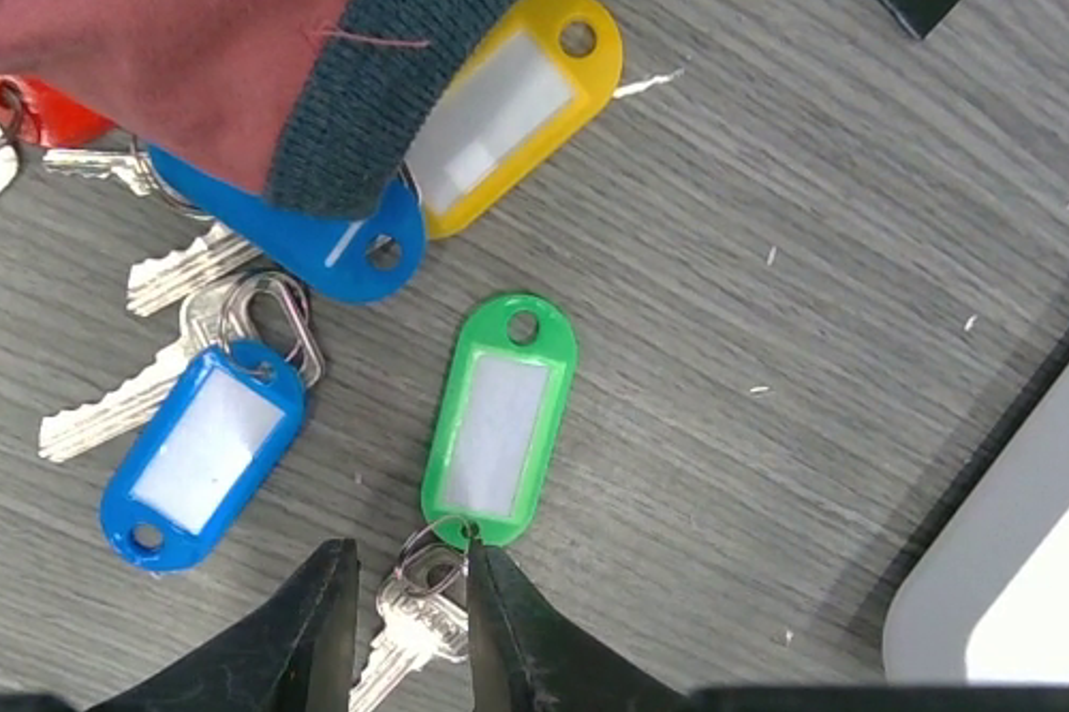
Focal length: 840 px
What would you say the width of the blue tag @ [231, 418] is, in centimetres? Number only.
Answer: 2.2
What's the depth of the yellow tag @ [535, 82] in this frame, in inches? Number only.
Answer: 5.3
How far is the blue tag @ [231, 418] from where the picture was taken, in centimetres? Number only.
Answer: 14.7
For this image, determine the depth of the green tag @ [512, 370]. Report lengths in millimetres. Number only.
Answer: 151
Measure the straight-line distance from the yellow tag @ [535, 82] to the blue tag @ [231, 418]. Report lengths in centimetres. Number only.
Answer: 7.5
